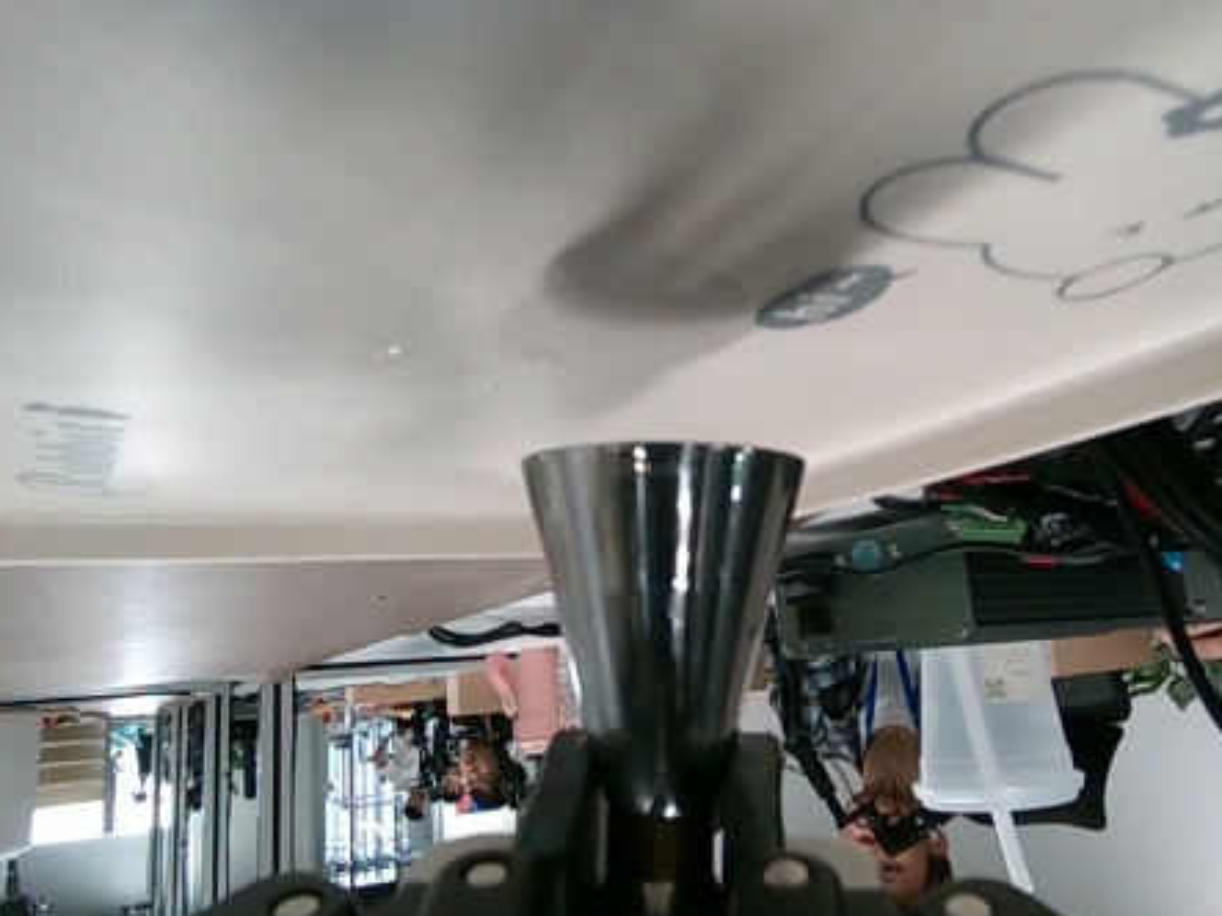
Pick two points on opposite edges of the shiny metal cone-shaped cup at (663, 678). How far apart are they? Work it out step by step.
Physical size ≈ 5.0 cm
Edges: (663, 445), (663, 818)
Size in the image = 818 - 445 = 373 px
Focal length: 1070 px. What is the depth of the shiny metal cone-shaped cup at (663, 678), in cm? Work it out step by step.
Distance = focal length · physical size / size in the image = 1070 · 5.0 / 373 = 14.3 cm
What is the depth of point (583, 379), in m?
0.195
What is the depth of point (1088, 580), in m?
0.509
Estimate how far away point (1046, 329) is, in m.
0.190
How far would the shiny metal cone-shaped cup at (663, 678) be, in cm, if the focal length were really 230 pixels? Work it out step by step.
Distance = focal length · physical size / size in the image = 230 · 5.0 / 373 = 3.1 cm
